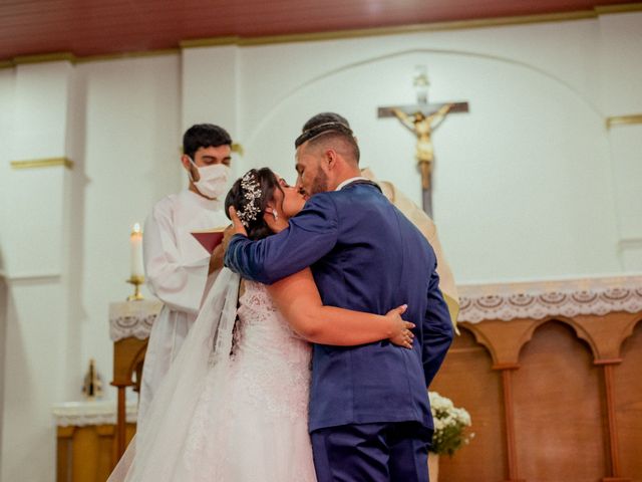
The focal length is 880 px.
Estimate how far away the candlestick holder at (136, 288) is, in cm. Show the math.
Edges: (135, 275), (135, 300)
Physical size ~ 16.7 cm
Size in the image = 300 - 275 = 25 px
Depth = focal length * physical size / size in the image = 880 * 16.7 / 25 = 587.8 cm
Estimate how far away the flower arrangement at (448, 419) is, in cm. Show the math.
Edges: (437, 392), (438, 455)
Physical size ~ 32.7 cm
Size in the image = sqrt((438 - 437)**2 + (455 - 392)**2) = 63 px
Depth = focal length * physical size / size in the image = 880 * 32.7 / 63 = 456.8 cm
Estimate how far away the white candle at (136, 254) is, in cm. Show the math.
Edges: (136, 223), (137, 277)
Physical size ~ 35.7 cm
Size in the image = sqrt((137 - 136)**2 + (277 - 223)**2) = 54 px
Depth = focal length * physical size / size in the image = 880 * 35.7 / 54 = 581.8 cm
